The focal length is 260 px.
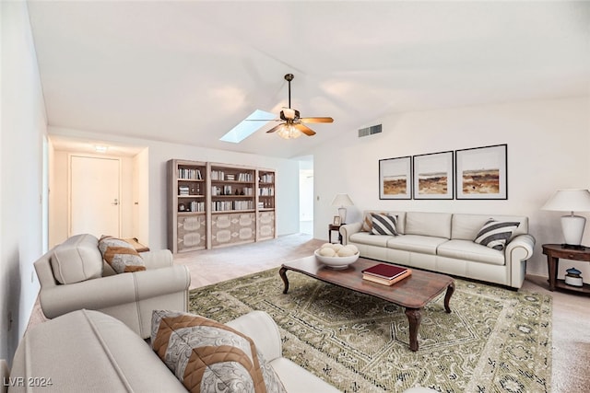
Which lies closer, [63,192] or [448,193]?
[448,193]

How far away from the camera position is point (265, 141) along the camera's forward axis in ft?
19.1

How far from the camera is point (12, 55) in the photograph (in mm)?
1646

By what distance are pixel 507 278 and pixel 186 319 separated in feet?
11.8

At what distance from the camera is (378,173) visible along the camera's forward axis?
5176mm

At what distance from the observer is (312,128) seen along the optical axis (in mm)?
5371

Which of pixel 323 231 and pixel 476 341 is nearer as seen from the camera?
pixel 476 341

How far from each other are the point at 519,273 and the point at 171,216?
5437 millimetres

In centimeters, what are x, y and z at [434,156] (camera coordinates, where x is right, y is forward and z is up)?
(239, 445, 69)

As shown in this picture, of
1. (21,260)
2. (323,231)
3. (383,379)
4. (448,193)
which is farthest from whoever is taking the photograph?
(323,231)

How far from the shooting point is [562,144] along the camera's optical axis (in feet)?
11.0

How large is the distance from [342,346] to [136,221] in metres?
5.54

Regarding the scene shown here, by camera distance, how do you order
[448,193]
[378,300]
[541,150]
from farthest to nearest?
[448,193], [541,150], [378,300]

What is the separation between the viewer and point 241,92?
3926mm

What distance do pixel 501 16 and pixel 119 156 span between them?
22.8ft

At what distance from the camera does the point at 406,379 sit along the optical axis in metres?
1.60

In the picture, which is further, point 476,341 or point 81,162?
point 81,162

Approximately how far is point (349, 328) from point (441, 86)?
323cm

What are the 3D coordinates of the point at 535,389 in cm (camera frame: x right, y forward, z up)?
(141, 152, -113)

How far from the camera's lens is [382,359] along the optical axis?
1.79 metres

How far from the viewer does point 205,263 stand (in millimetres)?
4219

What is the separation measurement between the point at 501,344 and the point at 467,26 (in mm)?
2575

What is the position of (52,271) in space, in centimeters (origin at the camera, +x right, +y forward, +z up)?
(-155, 166, -48)
